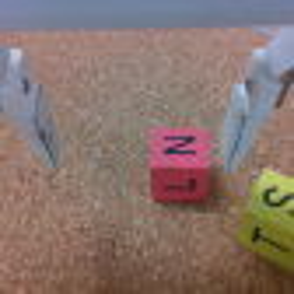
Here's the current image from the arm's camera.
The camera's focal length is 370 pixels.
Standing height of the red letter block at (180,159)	3.5 cm
